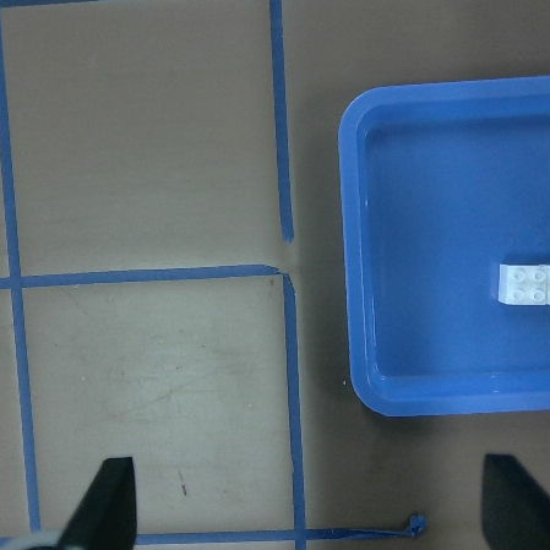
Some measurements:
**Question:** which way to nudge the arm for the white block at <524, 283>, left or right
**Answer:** I'd say right.

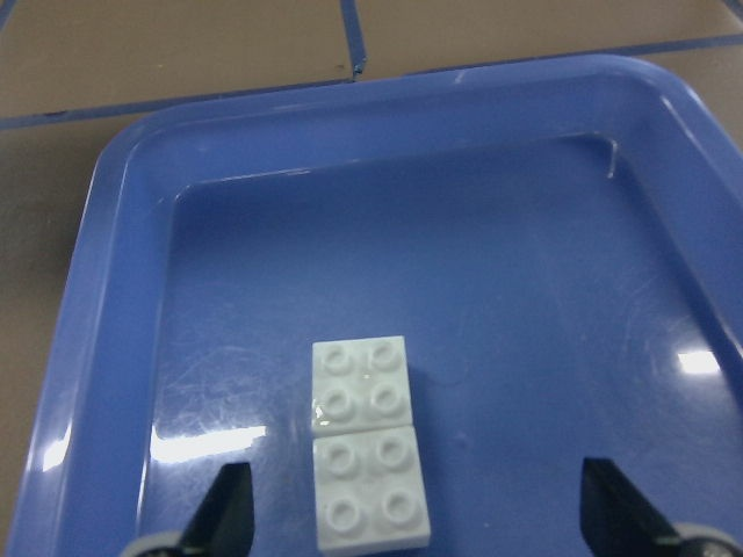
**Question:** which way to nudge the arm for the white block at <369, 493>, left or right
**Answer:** I'd say left.

